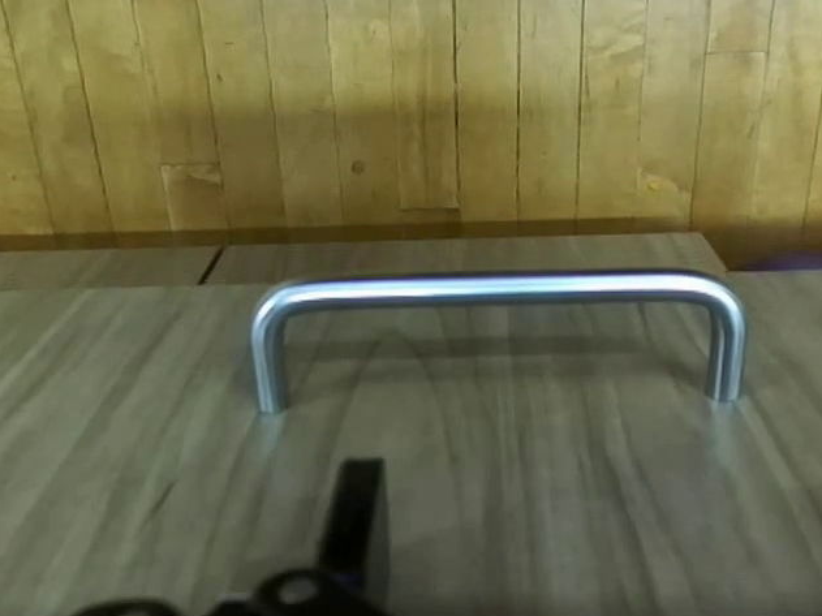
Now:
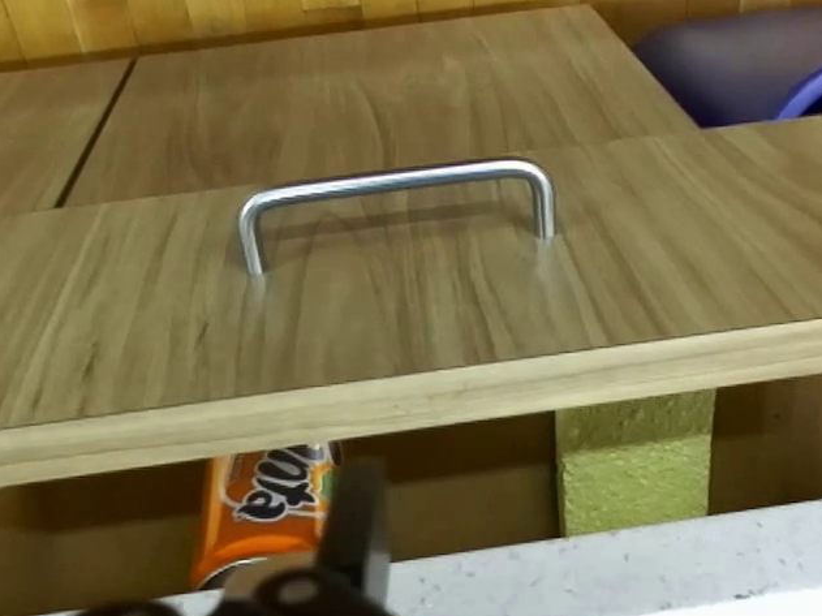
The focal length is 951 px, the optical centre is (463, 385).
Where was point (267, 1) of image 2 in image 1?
[365, 198]
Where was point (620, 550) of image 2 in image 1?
out of view
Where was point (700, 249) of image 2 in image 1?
out of view
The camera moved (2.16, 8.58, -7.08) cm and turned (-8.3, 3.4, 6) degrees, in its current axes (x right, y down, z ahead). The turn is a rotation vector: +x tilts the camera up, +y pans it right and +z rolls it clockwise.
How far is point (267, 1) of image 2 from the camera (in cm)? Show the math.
Match in image 1: (365, 198)
Lens distortion: small
Corrected for the turn = (365, 198) rotated by (8.3, -3.4, -6) degrees = (275, 63)
Parallax in y = 63 - 1 = 62 px
Pixels from centre = 63 - 385 = -322 px
Depth = (focal length * move down - pixels from centre * move ahead) / parallax = (951 * 8.58 - (-322) * (-7.08)) / 62 = (8159.58 - 2279.76) / 62 = 5879.82 / 62 = 94.8 cm
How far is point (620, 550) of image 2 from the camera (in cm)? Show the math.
Match in image 1: out of view, so can't triangulate
Depth by eye ~ 29.7 cm
